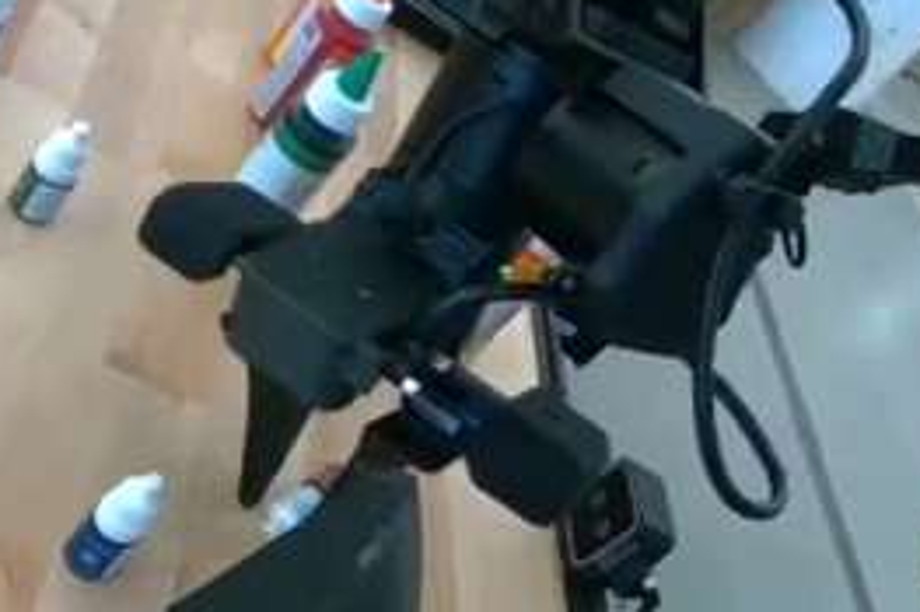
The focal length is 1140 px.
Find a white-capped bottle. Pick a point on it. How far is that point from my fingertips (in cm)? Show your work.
Where the fingertips would meet: pixel (691, 532), depth ≈ 11.0 cm
White-capped bottle: pixel (61, 159), depth ≈ 43.7 cm
Forward = object depth − fingertip depth = 43.7 − 11.0 = 32.7 cm
Right of the fingertips ≈ -21.3 cm
Down from the fingertips ≈ -8.7 cm
Distance = √(forward² + right² + down²) = √(32.7² + (-21.3)² + (-8.7)²) = 40.0 cm
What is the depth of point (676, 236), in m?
0.323
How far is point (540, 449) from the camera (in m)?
0.379
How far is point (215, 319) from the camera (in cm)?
47.2
